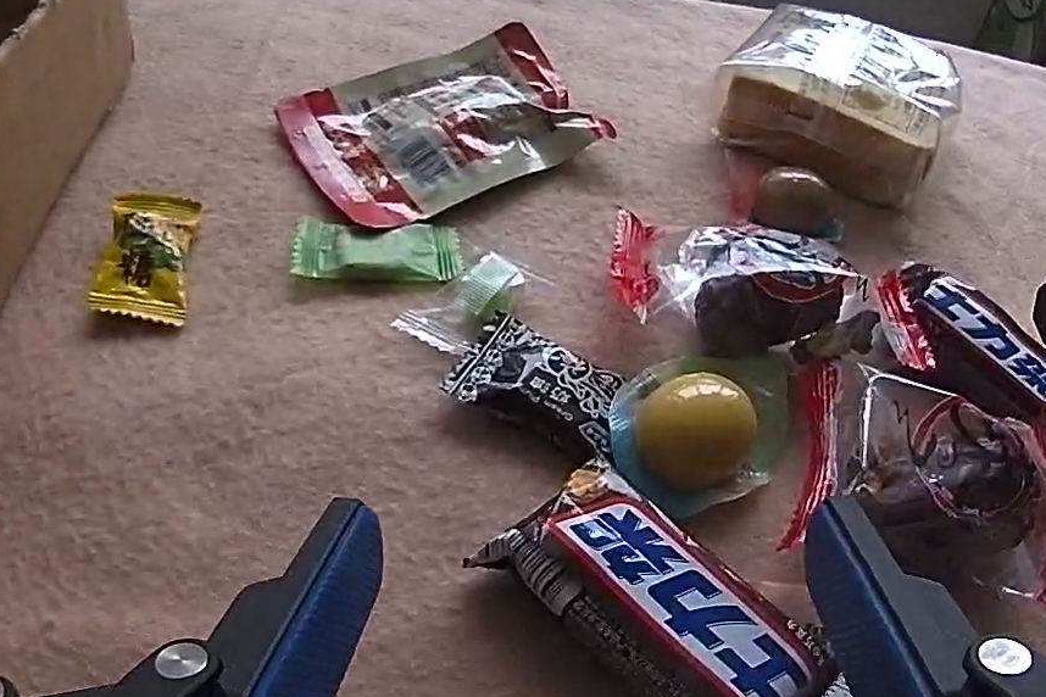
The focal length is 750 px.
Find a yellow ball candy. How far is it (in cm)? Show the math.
Pixel: (695, 428)
Edges: (642, 458), (753, 403)
Size in pixels = sqrt((753 - 642)**2 + (458 - 403)**2) = 124 px
Actual size ~ 2.8 cm
Depth = focal length * actual size / size in pixels = 750 * 2.8 / 124 = 16.9 cm
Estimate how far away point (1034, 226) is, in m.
0.287
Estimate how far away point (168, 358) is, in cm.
16.2
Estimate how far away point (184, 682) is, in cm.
6.6
